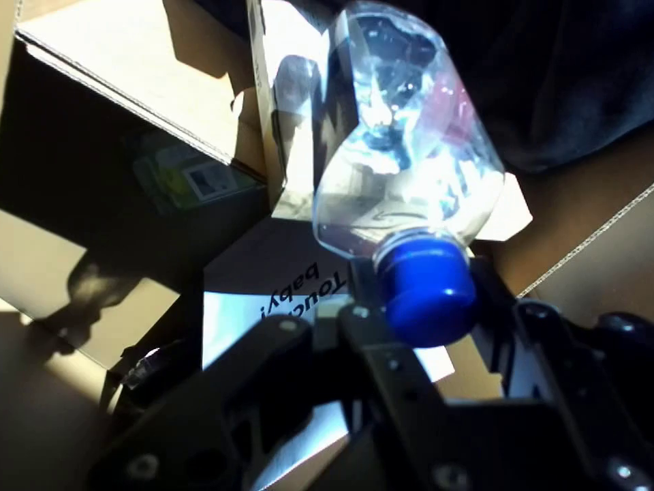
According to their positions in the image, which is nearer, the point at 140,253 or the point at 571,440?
the point at 571,440

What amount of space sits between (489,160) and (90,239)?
1.769 ft

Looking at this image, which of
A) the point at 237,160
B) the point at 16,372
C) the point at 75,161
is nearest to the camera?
the point at 237,160

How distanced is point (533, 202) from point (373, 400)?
26.9cm

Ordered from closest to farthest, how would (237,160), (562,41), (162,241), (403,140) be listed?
(403,140) → (562,41) → (237,160) → (162,241)

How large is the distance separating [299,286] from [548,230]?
0.224 m

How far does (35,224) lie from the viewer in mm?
588

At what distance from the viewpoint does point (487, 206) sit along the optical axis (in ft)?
0.576

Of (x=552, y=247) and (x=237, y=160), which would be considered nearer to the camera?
(x=237, y=160)

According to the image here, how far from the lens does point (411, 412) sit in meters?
0.084

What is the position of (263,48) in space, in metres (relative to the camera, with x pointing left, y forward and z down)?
(0.038, 0.301, -0.119)

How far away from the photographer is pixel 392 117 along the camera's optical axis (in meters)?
0.176

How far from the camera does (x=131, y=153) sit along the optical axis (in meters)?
0.516

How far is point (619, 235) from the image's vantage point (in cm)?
29.6

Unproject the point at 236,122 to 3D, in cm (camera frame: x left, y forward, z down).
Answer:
(5.4, 30.0, -7.4)

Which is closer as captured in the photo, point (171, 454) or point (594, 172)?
point (171, 454)

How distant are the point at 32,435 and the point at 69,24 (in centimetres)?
57.0

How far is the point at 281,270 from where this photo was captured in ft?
1.618

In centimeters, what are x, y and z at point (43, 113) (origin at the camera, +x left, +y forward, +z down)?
(28.7, 51.2, -13.4)

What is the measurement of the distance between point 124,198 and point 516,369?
51.7cm

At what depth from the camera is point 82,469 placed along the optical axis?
66.2cm

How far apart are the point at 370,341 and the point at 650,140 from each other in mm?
235

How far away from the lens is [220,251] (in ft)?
1.977
